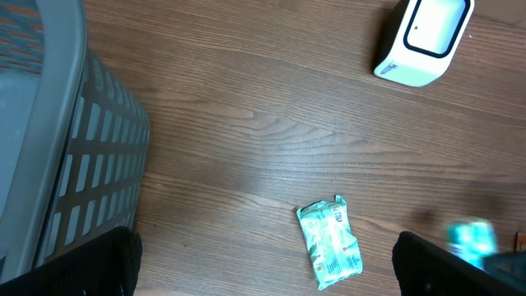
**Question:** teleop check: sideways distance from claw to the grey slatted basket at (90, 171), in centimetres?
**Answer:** 12.8 centimetres left.

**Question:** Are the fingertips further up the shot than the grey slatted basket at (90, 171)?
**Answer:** No.

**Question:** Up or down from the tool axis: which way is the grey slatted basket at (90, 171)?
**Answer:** Down.

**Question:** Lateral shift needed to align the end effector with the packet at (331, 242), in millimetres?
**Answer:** 97 millimetres right.

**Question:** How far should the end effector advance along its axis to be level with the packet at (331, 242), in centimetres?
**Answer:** 21.6 centimetres.

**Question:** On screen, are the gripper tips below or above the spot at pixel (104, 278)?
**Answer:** Above.

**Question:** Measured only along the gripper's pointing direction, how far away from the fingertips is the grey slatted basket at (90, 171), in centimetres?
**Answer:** 9.8 centimetres.

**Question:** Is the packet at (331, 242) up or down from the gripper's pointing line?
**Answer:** Down.

